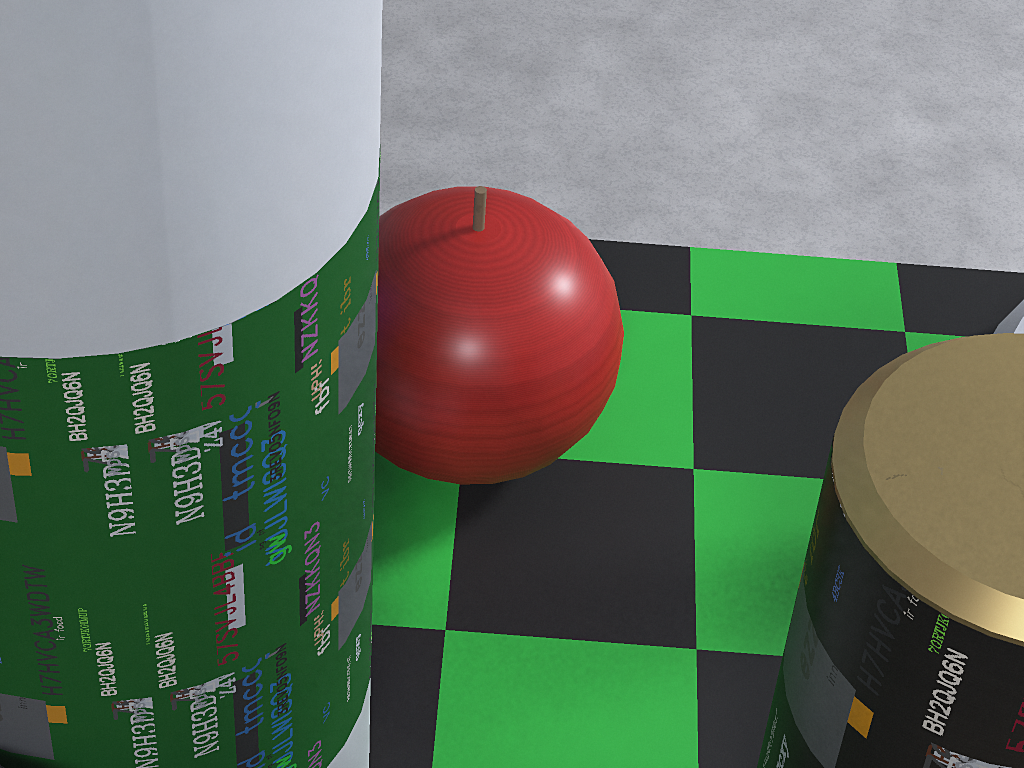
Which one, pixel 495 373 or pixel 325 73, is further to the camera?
pixel 495 373

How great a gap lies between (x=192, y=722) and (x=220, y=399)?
0.223 feet

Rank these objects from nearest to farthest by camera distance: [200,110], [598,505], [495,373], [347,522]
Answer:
[200,110]
[347,522]
[495,373]
[598,505]

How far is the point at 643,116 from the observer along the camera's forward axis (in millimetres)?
1776

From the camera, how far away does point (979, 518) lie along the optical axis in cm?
30.6

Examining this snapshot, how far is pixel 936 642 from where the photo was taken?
30.3 centimetres

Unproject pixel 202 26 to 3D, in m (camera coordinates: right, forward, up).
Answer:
(-0.036, 0.245, 0.042)

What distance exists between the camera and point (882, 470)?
0.31 metres

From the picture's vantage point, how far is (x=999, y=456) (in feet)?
1.03

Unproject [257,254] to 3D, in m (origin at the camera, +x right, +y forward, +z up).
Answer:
(-0.033, 0.274, 0.017)

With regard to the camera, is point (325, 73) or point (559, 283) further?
point (559, 283)

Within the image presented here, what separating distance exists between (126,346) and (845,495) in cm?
10.9

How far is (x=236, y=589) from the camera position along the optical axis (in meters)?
0.31

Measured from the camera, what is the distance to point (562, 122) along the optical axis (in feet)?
5.78

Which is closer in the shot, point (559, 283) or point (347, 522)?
point (347, 522)

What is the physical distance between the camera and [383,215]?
45.8cm

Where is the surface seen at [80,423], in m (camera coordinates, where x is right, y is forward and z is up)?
(-0.057, 0.280, -0.005)

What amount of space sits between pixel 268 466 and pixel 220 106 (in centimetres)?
6.6

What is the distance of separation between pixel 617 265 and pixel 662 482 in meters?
0.08

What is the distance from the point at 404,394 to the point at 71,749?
13.0 centimetres

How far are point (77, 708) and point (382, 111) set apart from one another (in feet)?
4.81

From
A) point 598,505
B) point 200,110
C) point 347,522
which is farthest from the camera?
point 598,505

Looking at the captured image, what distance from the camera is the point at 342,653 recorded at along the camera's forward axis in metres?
0.35
